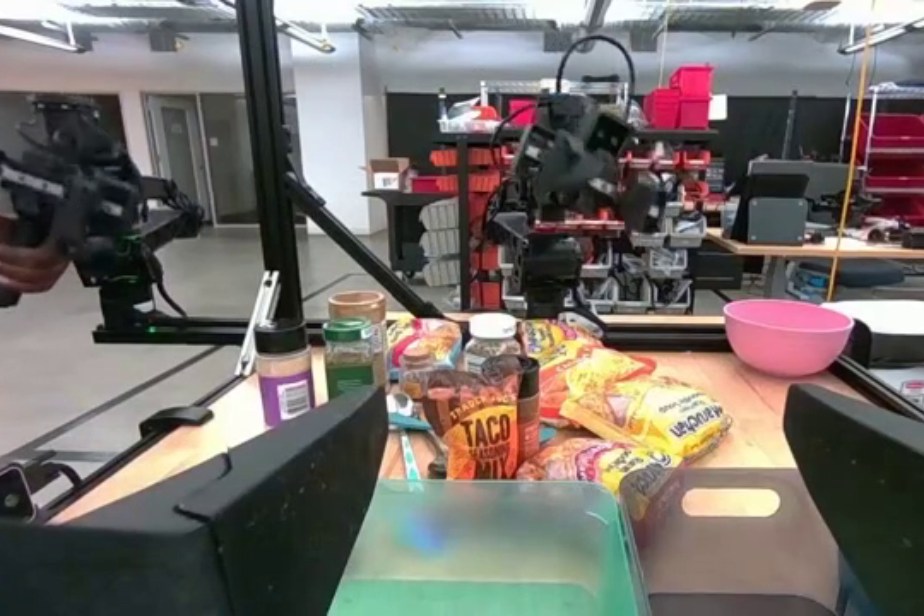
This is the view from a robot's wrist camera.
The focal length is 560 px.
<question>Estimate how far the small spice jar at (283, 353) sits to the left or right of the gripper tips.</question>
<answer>22.9cm left.</answer>
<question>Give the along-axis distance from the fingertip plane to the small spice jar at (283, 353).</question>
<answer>34.5cm forward.</answer>
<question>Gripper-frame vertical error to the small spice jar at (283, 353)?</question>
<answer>15.0cm down.</answer>
